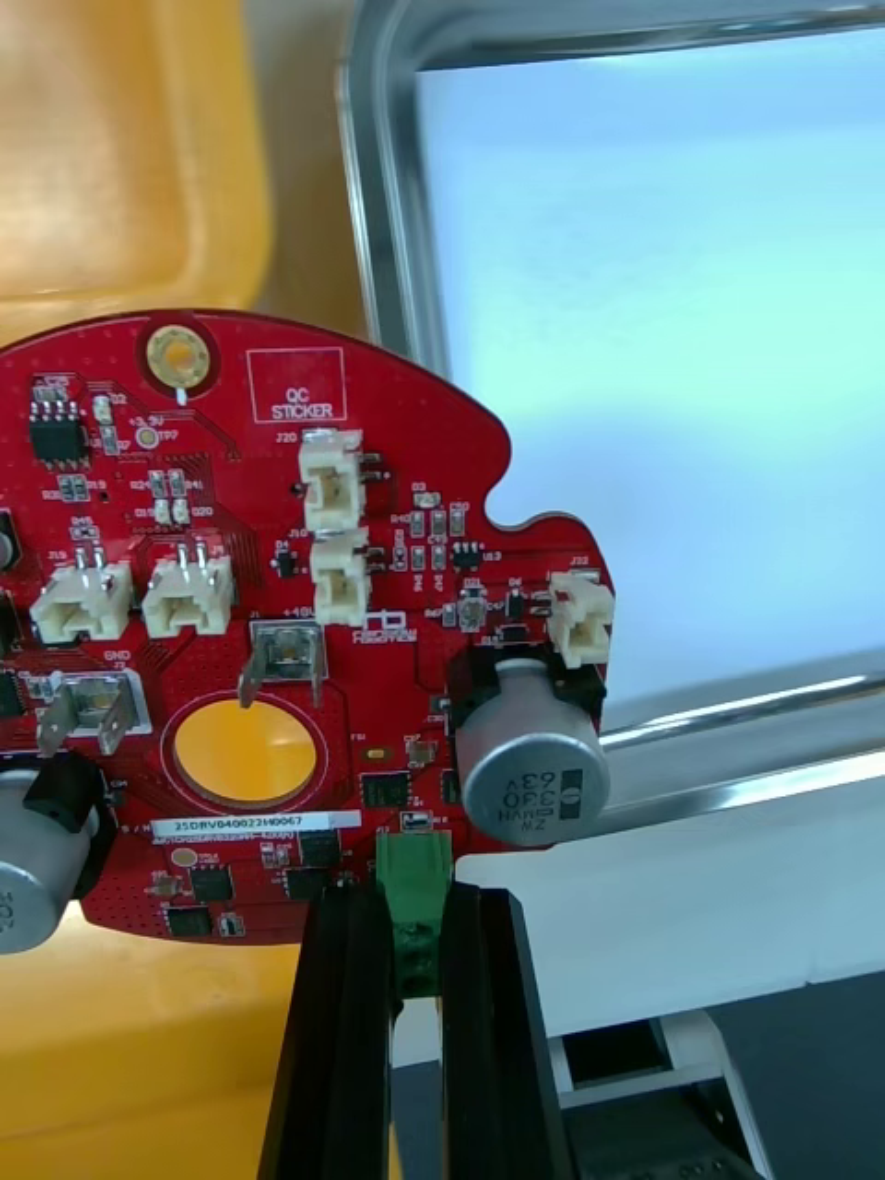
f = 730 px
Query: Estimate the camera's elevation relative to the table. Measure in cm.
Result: ~22.7 cm
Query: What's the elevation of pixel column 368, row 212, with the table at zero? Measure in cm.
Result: ~3.0 cm
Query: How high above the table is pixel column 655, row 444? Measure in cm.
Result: ~0.0 cm
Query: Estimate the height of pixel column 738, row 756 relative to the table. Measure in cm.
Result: ~2.3 cm
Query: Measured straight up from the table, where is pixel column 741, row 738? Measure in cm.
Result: ~1.7 cm
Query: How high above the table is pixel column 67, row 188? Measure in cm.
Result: ~0.0 cm
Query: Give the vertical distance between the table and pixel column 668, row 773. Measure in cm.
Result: ~2.5 cm
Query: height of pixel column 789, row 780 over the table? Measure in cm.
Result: ~3.1 cm
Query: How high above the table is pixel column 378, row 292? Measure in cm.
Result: ~3.1 cm
